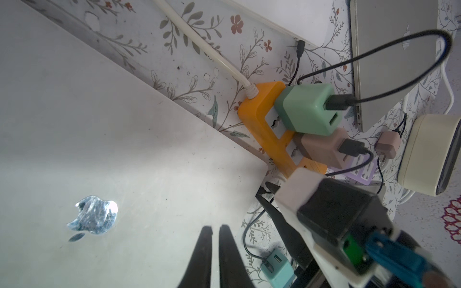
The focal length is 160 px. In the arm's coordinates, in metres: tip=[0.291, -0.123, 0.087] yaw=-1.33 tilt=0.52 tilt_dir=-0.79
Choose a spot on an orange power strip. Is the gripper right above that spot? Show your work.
Orange power strip: at (264, 124)
Where the gripper would land: (188, 186)
Offset right in the image ≈ 0.079 m
Offset up in the image ≈ 0.052 m
Image right, in the arm's axes = (cos(yaw), sin(yaw)) = (cos(-1.33), sin(-1.33)) = (0.238, -0.971)
Image up, in the arm's axes = (-sin(yaw), cos(yaw)) = (0.971, 0.238)
Move = offset right × image right + offset up × image up = 0.079 × (0.238, -0.971) + 0.052 × (0.971, 0.238) = (0.069, -0.064) m
New position = tip + move = (0.291, -0.123) + (0.069, -0.064) = (0.360, -0.187) m
Length of the move = √(0.069² + (-0.064)²) = 0.094 m
Lined up (within 0.02 m)? 0.094 ≥ 0.02, so no
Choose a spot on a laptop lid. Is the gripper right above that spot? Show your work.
Laptop lid: at (99, 149)
Where the gripper would land: (188, 186)
Offset right in the image ≈ -0.064 m
Offset up in the image ≈ 0.040 m
Image right, in the arm's axes = (cos(yaw), sin(yaw)) = (cos(-1.33), sin(-1.33)) = (0.238, -0.971)
Image up, in the arm's axes = (-sin(yaw), cos(yaw)) = (0.971, 0.238)
Move = offset right × image right + offset up × image up = -0.064 × (0.238, -0.971) + 0.040 × (0.971, 0.238) = (0.024, 0.072) m
New position = tip + move = (0.291, -0.123) + (0.024, 0.072) = (0.315, -0.051) m
Length of the move = √(0.024² + 0.072²) = 0.076 m
Lined up (within 0.02 m)? 0.076 ≥ 0.02, so no
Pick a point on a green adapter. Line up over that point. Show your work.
Green adapter: at (306, 109)
Where the gripper would land: (188, 186)
Offset right in the image ≈ 0.091 m
Offset up in the image ≈ 0.066 m
Image right, in the arm's axes = (cos(yaw), sin(yaw)) = (cos(-1.33), sin(-1.33)) = (0.238, -0.971)
Image up, in the arm's axes = (-sin(yaw), cos(yaw)) = (0.971, 0.238)
Move = offset right × image right + offset up × image up = 0.091 × (0.238, -0.971) + 0.066 × (0.971, 0.238) = (0.086, -0.073) m
New position = tip + move = (0.291, -0.123) + (0.086, -0.073) = (0.377, -0.196) m
Length of the move = √(0.086² + (-0.073)²) = 0.113 m
Lined up before the move (within 0.02 m)? 0.113 ≥ 0.02, so no
